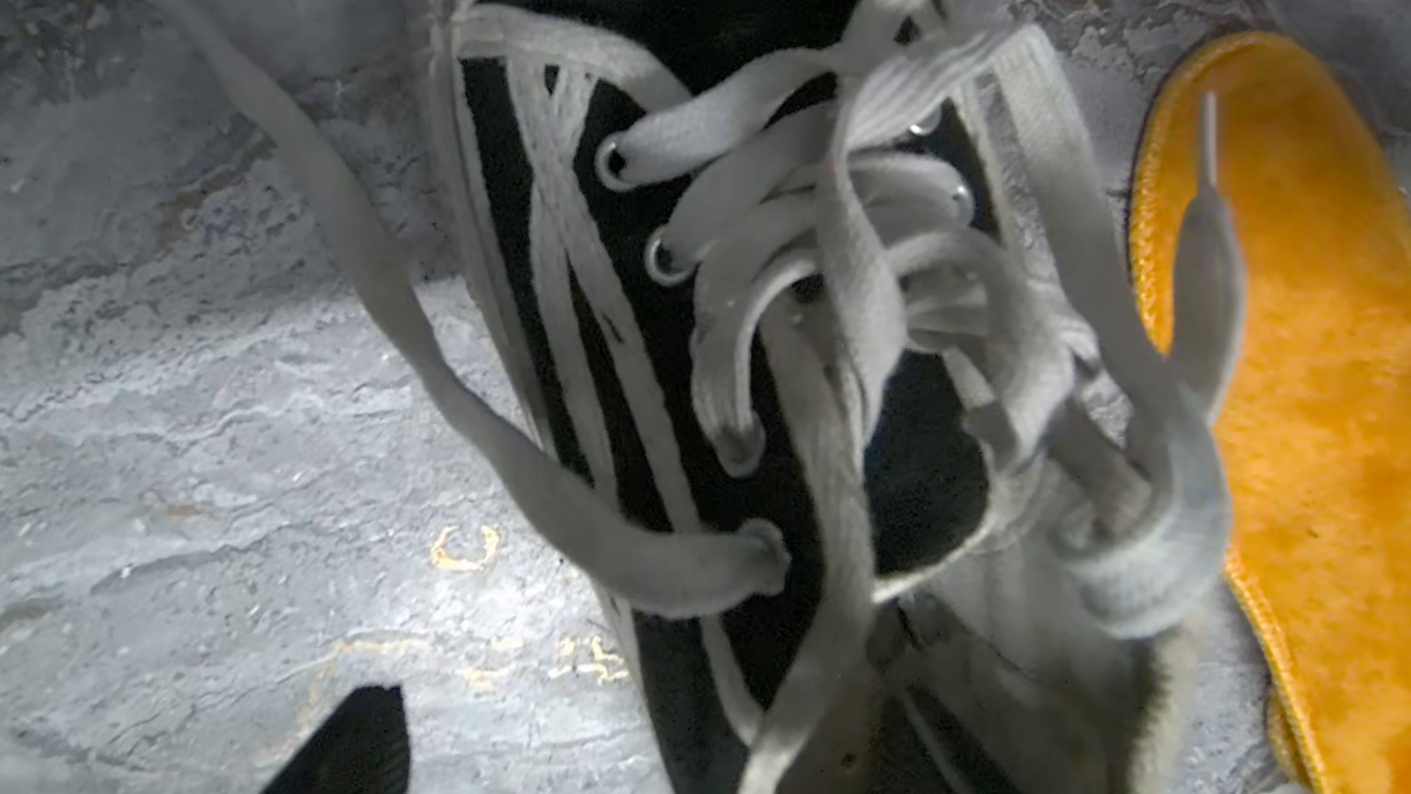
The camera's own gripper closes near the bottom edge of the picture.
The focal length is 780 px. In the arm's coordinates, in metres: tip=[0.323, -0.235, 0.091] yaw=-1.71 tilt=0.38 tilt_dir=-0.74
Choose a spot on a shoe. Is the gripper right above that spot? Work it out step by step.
Shoe: at (713, 405)
Where the gripper would land: (567, 486)
Error right in the image: about 0.018 m
Error up in the image: about 0.030 m
Image right, in the arm's axes = (cos(yaw), sin(yaw)) = (cos(-1.71), sin(-1.71)) = (-0.139, -0.990)
Image up, in the arm's axes = (-sin(yaw), cos(yaw)) = (0.990, -0.139)
Move = error right * image right + error up * image up = 0.018 * (-0.139, -0.990) + 0.030 * (0.990, -0.139) = (0.027, -0.022) m
New position = tip + move = (0.323, -0.235) + (0.027, -0.022) = (0.350, -0.257) m
Length of the move = sqrt(0.027^2 + (-0.022)^2) = 0.035 m
Lined up (within 0.02 m)? 0.035 >= 0.02, so no
